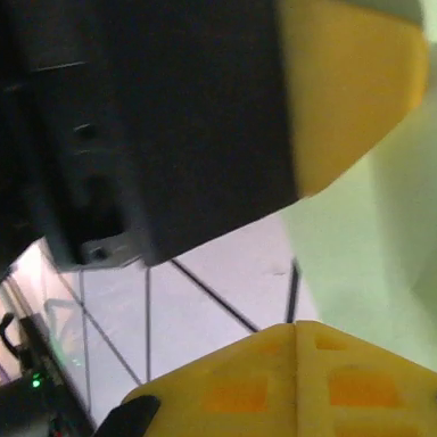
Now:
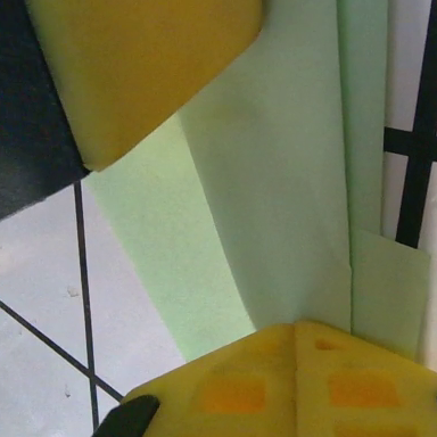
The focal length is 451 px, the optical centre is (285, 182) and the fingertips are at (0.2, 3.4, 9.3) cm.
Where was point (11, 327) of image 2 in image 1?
[194, 294]
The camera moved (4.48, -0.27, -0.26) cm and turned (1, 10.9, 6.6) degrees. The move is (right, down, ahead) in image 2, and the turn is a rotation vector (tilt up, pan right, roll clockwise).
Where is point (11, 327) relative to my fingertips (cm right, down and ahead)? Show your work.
Same point in image 1: (194, 294)
Lens distortion: small
Corrected for the turn = (194, 294) rotated by (-1, -10.9, -6.6) degrees = (115, 324)
Disparity in x = 115 - 11 = 104 px
Pixels from centre = 115 - 285 = -170 px
Depth = (focal length * move right - pixels from centre * move ahead) / disparity = (451 * 4.48 - (-170) * (-0.26)) / 104 = (2020.48 - 44.2) / 104 = 1976.28 / 104 = 19.0 cm
Right of the camera: about -11.7 cm
Down from the camera: about 6.2 cm
From the fingertips = (right, down, depth) - fingertips = (-11.7, 6.2, 19.0) - (0.2, 3.4, 9.3) = (-11.9, 2.8, 9.7) cm
Between the fingers? no
